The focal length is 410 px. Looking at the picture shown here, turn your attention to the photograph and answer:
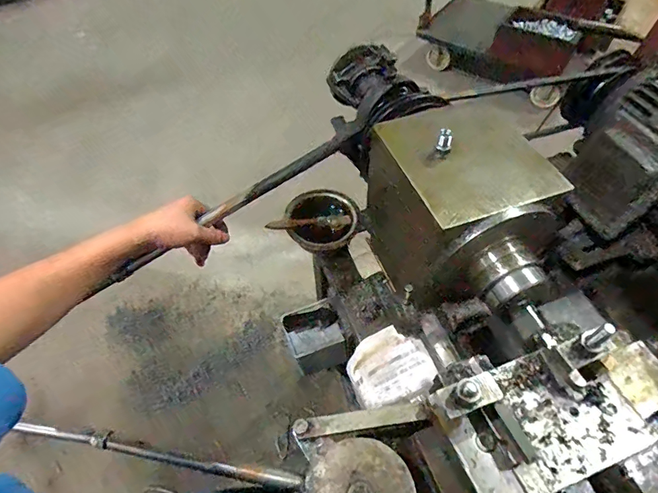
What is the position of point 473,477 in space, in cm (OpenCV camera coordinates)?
(12.7, 20.3, 35.0)

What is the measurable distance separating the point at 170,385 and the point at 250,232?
0.59m

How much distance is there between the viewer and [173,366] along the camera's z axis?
1402 millimetres

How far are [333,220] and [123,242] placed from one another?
0.36m

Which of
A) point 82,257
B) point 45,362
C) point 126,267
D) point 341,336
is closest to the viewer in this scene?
point 82,257

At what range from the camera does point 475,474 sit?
35.2cm

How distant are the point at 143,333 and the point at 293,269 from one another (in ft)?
1.88

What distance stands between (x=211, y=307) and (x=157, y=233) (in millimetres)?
1063

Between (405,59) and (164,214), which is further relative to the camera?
(405,59)

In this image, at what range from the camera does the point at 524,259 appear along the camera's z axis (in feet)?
1.39

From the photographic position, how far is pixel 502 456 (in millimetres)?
357

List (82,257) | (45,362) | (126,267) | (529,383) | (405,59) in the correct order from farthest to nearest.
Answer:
(405,59), (45,362), (126,267), (82,257), (529,383)

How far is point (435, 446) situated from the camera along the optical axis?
398 millimetres

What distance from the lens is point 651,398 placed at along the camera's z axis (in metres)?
0.42

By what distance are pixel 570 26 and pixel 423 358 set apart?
7.238ft

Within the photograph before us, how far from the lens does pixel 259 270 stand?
5.141 feet

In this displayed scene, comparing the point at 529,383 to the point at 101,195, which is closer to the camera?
the point at 529,383

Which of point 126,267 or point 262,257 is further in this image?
point 262,257

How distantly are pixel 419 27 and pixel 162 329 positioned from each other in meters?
2.13

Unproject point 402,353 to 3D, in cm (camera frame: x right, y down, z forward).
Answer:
(10.9, 15.9, 60.1)

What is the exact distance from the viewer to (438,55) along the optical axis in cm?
240.4

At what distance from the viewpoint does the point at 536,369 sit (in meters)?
0.40

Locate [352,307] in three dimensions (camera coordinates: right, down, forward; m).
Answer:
(0.040, 0.106, 0.697)
